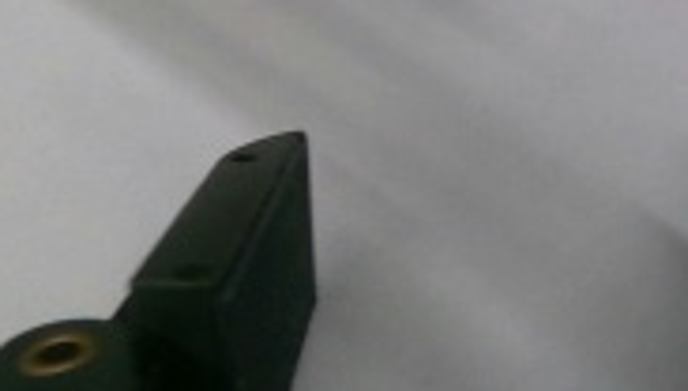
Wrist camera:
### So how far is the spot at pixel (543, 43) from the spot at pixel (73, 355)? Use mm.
88

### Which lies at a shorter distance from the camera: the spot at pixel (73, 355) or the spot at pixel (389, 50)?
spot at pixel (73, 355)

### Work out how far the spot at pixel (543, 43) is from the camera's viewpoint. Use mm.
126

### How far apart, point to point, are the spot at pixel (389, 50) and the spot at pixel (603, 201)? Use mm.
41

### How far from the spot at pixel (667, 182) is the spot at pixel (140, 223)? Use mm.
75

